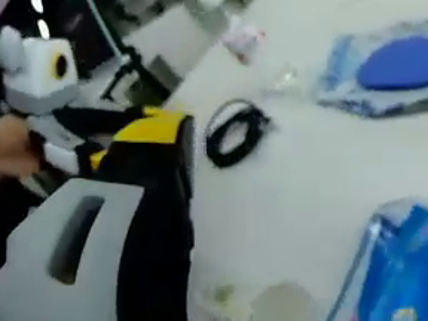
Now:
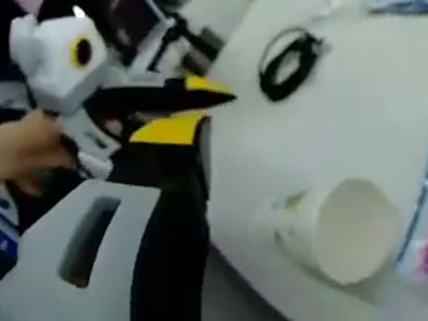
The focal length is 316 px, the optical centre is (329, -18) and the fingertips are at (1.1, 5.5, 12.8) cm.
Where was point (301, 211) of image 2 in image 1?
[231, 306]
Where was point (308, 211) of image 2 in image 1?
[238, 307]
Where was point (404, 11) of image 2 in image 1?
[351, 110]
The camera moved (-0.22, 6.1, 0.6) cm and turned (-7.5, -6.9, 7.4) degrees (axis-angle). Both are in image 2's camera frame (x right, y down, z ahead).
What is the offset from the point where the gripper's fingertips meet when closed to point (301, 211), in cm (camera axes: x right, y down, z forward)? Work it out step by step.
Same point in image 1: (231, 306)
Lens distortion: too large to triangulate
Depth by eye: about 15.3 cm
Right of the camera: about -1.7 cm
Down from the camera: about 13.7 cm
From the fingertips = (right, down, depth) - fingertips = (-1.7, 13.7, 15.3) - (1.1, 5.5, 12.8) = (-2.8, 8.2, 2.5) cm
Between the fingers? no
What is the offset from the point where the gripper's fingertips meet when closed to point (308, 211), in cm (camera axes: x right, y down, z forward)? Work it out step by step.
Same point in image 1: (238, 307)
Lens distortion: too large to triangulate
Depth by eye: about 14.9 cm
Right of the camera: about -1.2 cm
Down from the camera: about 13.4 cm
From the fingertips = (right, down, depth) - fingertips = (-1.2, 13.4, 14.9) - (1.1, 5.5, 12.8) = (-2.3, 7.9, 2.1) cm
Between the fingers? no
